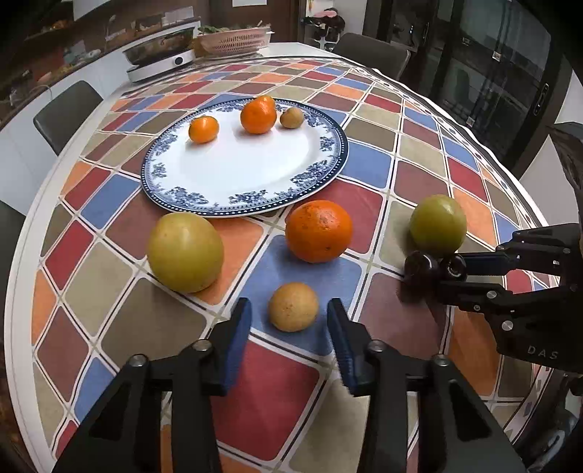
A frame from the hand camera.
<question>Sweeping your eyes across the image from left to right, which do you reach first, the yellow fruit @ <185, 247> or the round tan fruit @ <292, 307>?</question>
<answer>The yellow fruit</answer>
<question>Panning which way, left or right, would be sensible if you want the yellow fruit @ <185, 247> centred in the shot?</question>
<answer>Left</answer>
